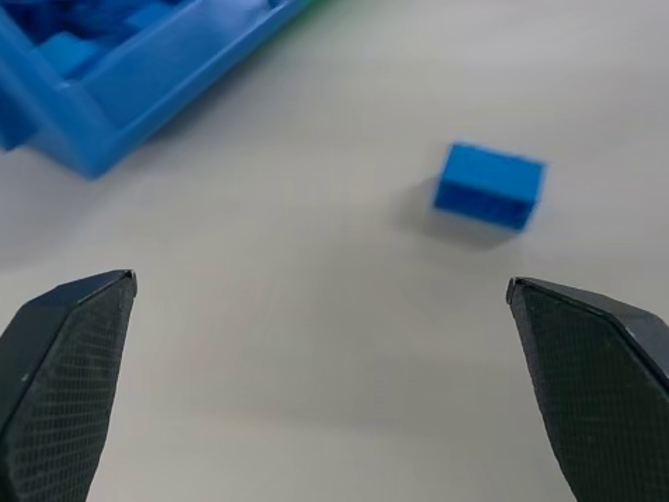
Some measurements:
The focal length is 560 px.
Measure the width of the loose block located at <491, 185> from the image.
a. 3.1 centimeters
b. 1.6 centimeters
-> a.
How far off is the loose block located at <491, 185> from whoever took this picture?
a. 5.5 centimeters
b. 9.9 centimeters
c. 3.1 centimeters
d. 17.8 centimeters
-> d.
